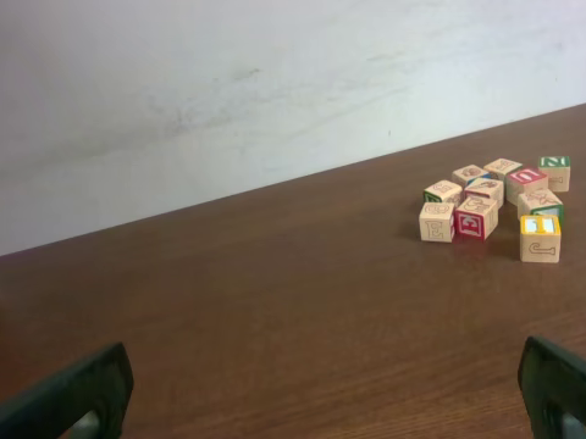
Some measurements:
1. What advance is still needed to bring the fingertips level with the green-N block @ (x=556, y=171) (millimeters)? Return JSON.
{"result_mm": 332}
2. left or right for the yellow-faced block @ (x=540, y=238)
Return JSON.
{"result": "right"}
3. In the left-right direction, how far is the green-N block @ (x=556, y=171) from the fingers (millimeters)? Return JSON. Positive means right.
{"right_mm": 243}
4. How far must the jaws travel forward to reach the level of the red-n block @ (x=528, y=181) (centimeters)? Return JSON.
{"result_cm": 31.5}
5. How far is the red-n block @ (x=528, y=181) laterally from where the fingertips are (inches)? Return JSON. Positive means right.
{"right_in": 8.1}
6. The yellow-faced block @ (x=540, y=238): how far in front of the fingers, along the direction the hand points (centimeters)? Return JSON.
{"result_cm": 22.5}
